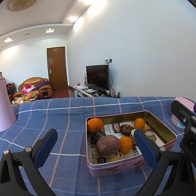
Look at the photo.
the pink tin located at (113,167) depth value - 115 mm
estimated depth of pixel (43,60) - 3384 mm
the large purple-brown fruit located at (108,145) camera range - 157 mm
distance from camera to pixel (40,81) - 3197 mm
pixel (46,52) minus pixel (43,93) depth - 581 mm
